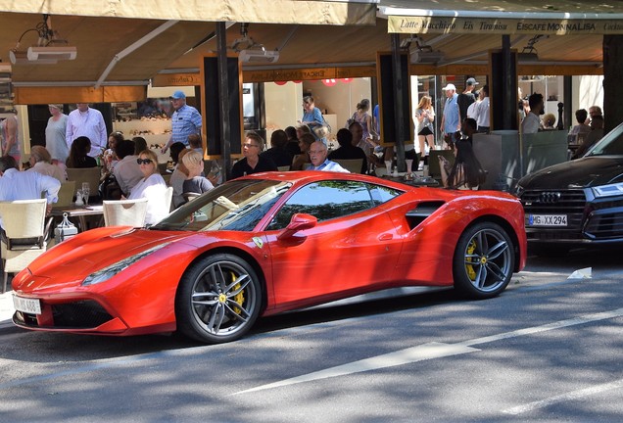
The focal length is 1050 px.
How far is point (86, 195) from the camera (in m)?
12.59
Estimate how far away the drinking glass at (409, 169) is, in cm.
1487.5
